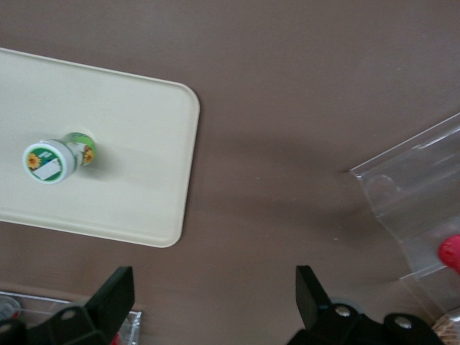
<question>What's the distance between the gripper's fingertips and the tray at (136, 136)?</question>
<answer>About 0.312 m</answer>
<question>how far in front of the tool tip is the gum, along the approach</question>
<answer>About 0.191 m</answer>
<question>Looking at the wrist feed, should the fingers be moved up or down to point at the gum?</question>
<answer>Up</answer>
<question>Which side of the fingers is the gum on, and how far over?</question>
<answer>Left by 0.213 m</answer>
